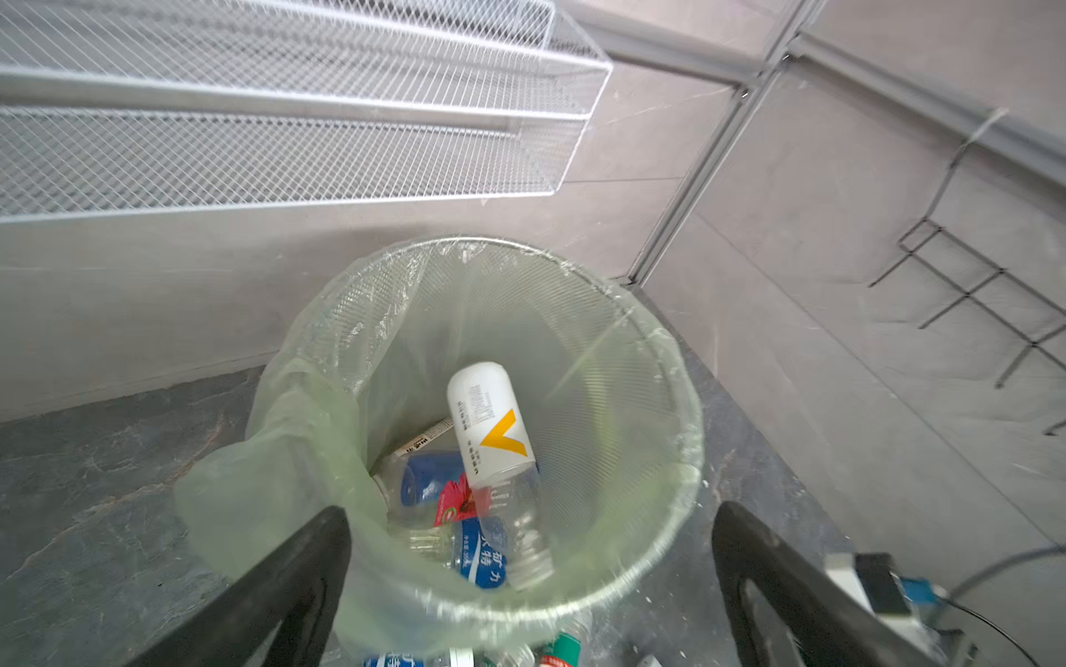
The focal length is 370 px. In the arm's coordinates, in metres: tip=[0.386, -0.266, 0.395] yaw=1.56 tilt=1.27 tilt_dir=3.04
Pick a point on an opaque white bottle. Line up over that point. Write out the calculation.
Opaque white bottle: at (489, 415)
Where the gripper would land: (468, 611)
Gap right in the picture ≈ 0.020 m
Gap up in the picture ≈ 0.159 m
Picture right, in the arm's axes = (cos(yaw), sin(yaw)) = (cos(1.56), sin(1.56)) = (0.011, 1.000)
Picture up, in the arm's axes = (-sin(yaw), cos(yaw)) = (-1.000, 0.011)
Move = gap right × picture right + gap up × picture up = 0.020 × (0.011, 1.000) + 0.159 × (-1.000, 0.011) = (-0.159, 0.022) m
Goal = tip + move = (0.386, -0.266) + (-0.159, 0.022) = (0.227, -0.244) m
Length of the move = √((-0.159)² + 0.022²) = 0.161 m
Lined up before the move (within 0.02 m)? 0.161 ≥ 0.02, so no
